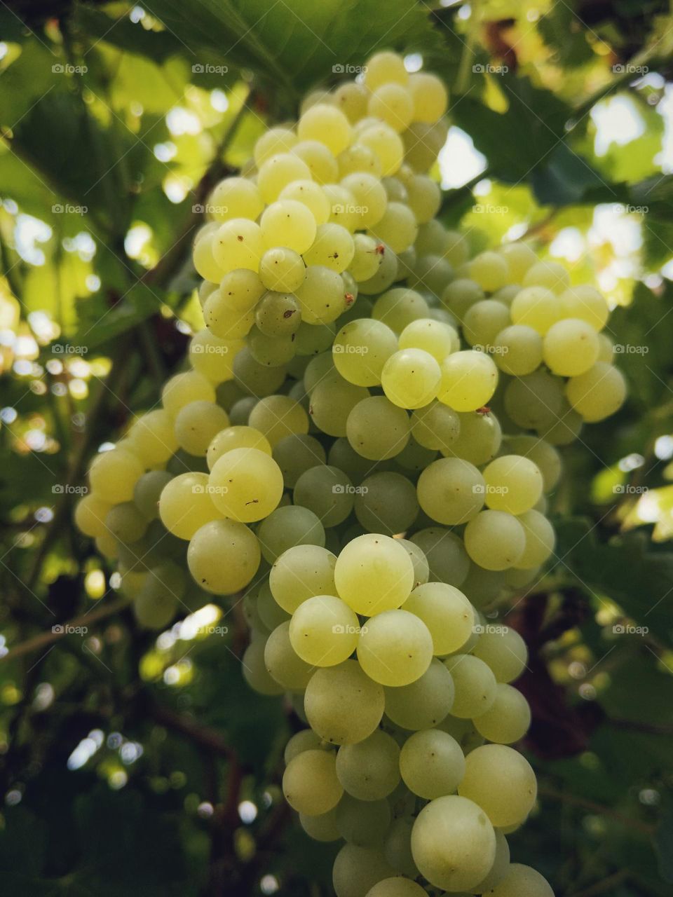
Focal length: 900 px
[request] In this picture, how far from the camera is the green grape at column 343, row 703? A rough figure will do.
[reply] Its depth is about 17 cm.
